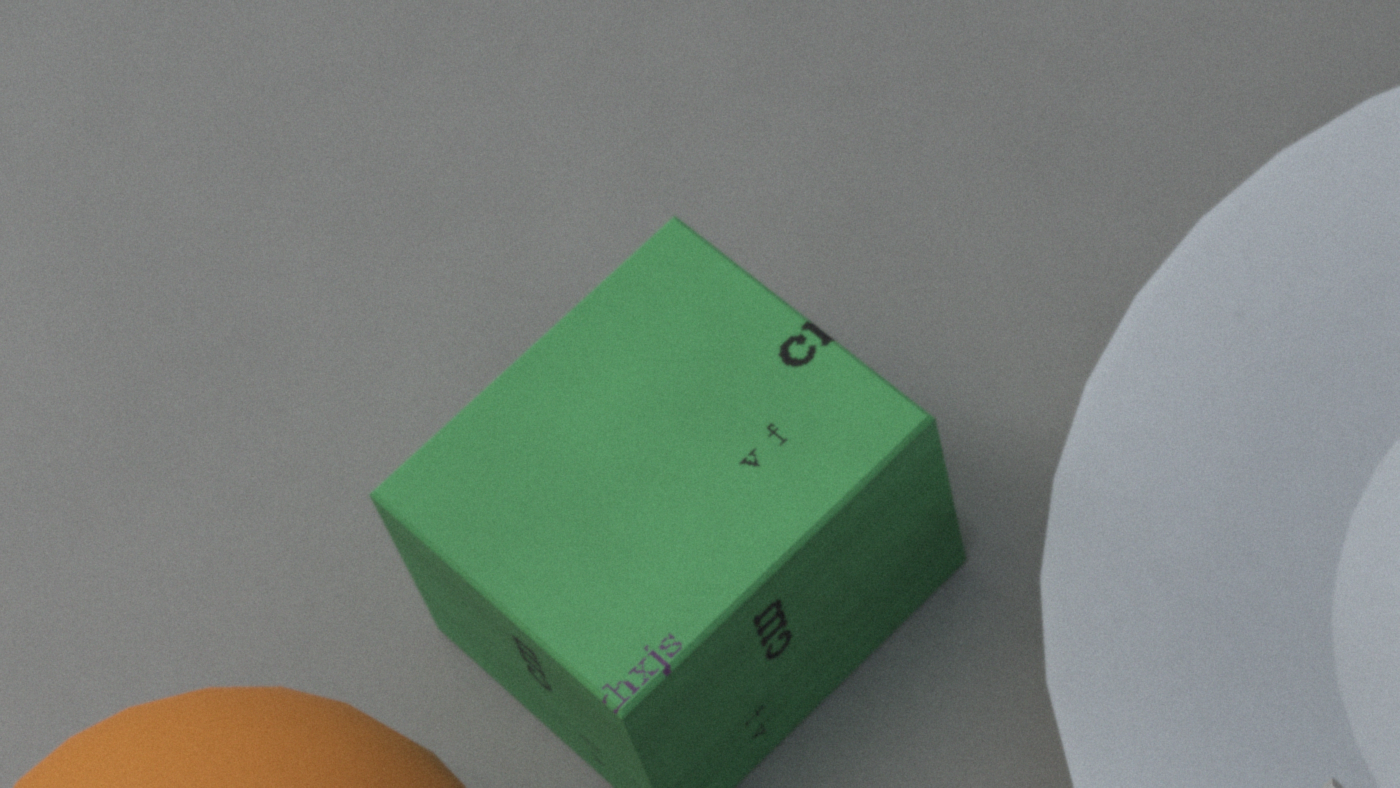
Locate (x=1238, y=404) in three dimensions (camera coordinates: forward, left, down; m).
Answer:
(0.521, -0.081, 0.002)

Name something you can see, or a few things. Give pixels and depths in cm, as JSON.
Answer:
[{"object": "box", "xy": [677, 519], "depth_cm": 48.9}]

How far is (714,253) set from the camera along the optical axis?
0.511 m

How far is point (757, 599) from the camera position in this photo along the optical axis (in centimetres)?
48.4

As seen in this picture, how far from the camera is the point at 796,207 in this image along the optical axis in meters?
0.568

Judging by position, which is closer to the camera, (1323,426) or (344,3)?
(1323,426)

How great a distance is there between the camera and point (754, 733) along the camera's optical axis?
510 mm

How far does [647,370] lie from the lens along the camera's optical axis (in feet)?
1.649

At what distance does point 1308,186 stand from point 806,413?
9.3cm

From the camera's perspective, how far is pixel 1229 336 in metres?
0.524

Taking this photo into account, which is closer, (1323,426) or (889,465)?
(889,465)

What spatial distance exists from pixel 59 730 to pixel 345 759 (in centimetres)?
10.1

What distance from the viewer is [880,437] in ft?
1.609

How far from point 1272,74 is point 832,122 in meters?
0.073

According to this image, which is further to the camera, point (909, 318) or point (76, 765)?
point (909, 318)

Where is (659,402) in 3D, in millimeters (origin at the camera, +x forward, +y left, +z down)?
(500, 6, 1)

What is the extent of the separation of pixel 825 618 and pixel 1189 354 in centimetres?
7.0

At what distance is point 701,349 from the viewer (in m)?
0.503
